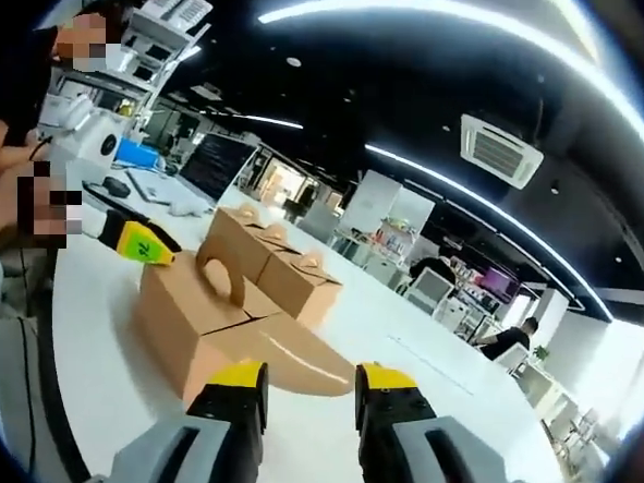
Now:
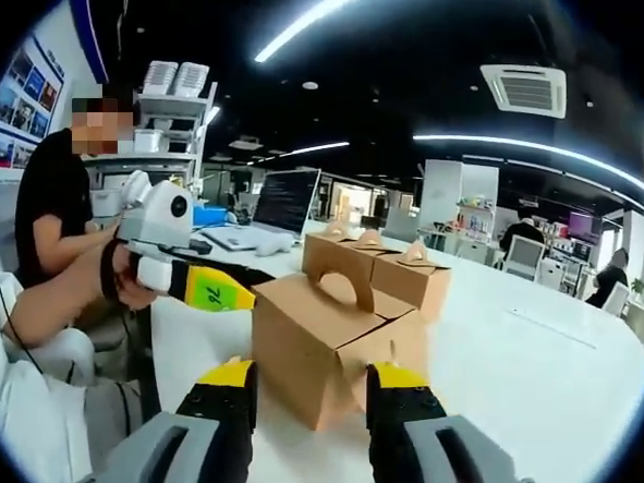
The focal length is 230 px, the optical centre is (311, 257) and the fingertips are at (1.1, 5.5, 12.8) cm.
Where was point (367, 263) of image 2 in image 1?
[263, 255]
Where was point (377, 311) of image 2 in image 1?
[245, 308]
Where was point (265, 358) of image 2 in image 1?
[147, 315]
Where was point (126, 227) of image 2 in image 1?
[55, 154]
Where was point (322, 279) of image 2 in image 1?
[207, 264]
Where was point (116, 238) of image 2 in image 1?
[42, 161]
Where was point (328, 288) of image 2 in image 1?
[210, 274]
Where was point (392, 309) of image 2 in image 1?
[261, 309]
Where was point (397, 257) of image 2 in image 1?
[292, 259]
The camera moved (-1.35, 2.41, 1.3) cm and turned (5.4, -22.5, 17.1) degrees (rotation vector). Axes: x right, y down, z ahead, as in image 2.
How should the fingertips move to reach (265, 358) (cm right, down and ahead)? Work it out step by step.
In image 1: (147, 315)
Lens distortion: too large to triangulate
Depth ≈ 16.9 cm
Right of the camera ≈ -3.7 cm
Down from the camera ≈ 8.1 cm
From the fingertips = (right, down, depth) − fingertips = (-3.7, 8.1, 16.9) − (1.1, 5.5, 12.8) = (-4.8, 2.6, 4.1) cm
If I closed now, would that point be between the fingertips? no
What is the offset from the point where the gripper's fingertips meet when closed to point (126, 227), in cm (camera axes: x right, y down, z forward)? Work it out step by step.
In image 1: (55, 154)
Lens distortion: too large to triangulate
Depth ≈ 16.6 cm
Right of the camera ≈ -17.7 cm
Down from the camera ≈ -2.9 cm
From the fingertips = (right, down, depth) − fingertips = (-17.7, -2.9, 16.6) − (1.1, 5.5, 12.8) = (-18.8, -8.4, 3.8) cm
If I closed now, would that point be between the fingertips? no
